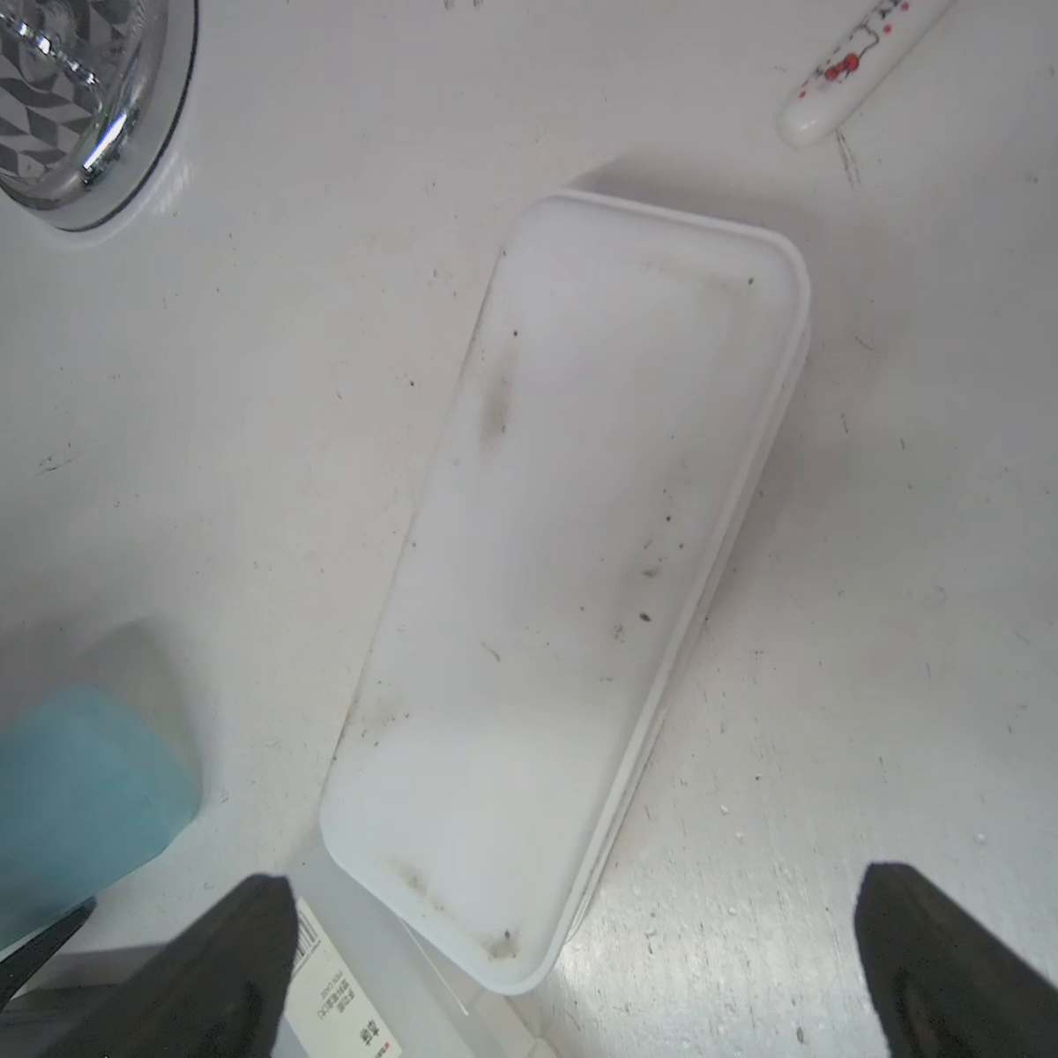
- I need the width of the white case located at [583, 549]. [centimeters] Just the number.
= 8.6
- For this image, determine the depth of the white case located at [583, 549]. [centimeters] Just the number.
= 16.0
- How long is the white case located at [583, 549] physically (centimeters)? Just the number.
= 20.2
